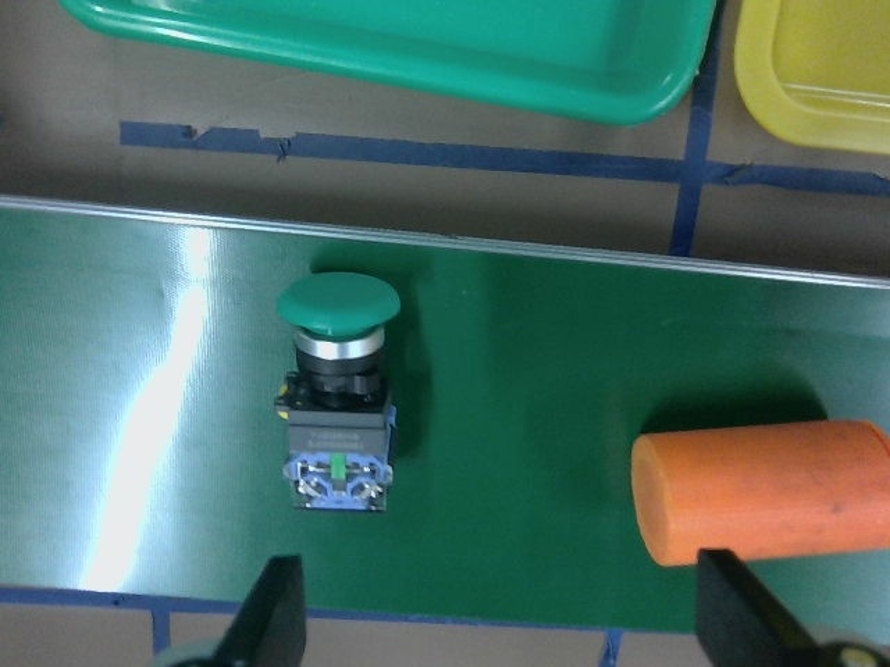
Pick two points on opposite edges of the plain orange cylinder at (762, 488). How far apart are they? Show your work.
Physical size ≈ 4.4 cm
Endpoints: (758, 427), (767, 557)
Apparent size = √((767 - 758)² + (557 - 427)²) = 130 px
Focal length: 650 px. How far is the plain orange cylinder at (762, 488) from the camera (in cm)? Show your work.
Distance = focal length × physical size / apparent size = 650 × 4.4 / 130 = 22.0 cm
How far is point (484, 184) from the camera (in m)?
0.28
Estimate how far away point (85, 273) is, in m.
0.23
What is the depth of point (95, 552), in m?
0.25
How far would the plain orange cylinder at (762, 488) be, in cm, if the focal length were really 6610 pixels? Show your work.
Distance = focal length × physical size / apparent size = 6610 × 4.4 / 130 = 223.7 cm
